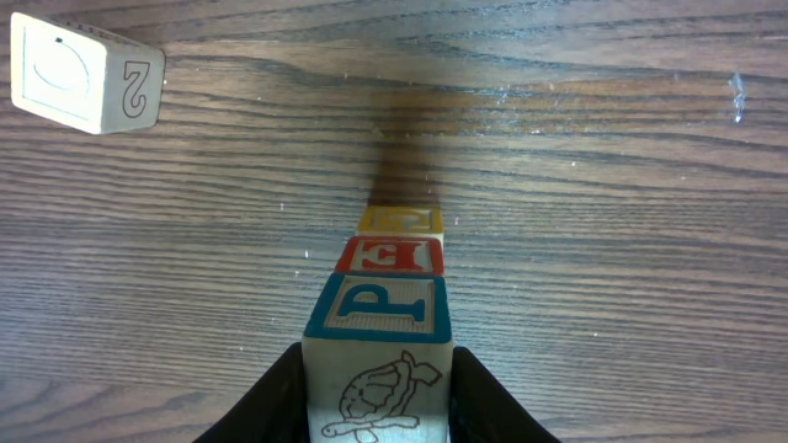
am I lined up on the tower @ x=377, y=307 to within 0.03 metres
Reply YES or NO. YES
